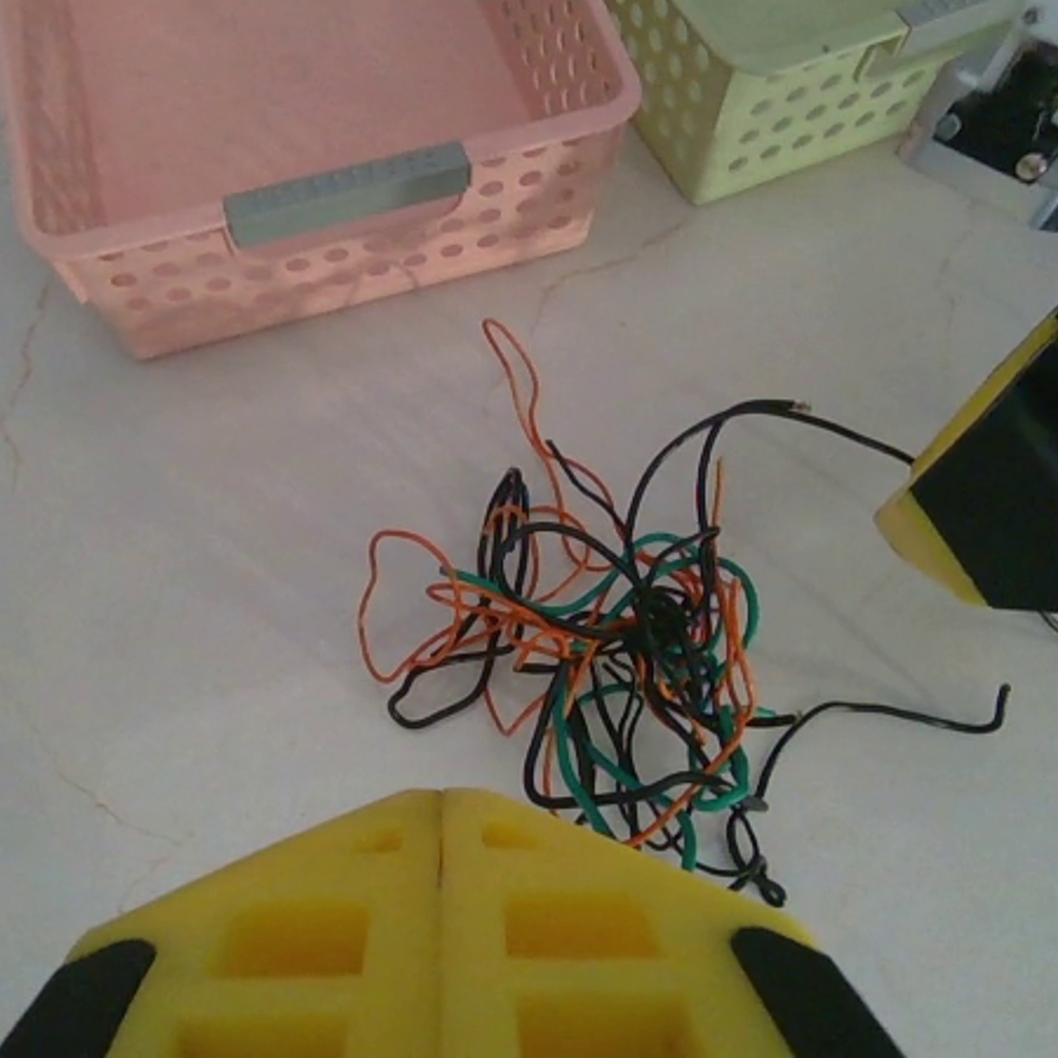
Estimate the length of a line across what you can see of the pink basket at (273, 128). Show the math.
Physical size ≈ 20.5 cm
Opposite edges: (10, 143), (617, 143)
Apparent size = 617 - 10 = 607 px
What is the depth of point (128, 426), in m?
0.356
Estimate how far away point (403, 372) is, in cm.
36.1
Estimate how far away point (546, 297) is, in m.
0.371
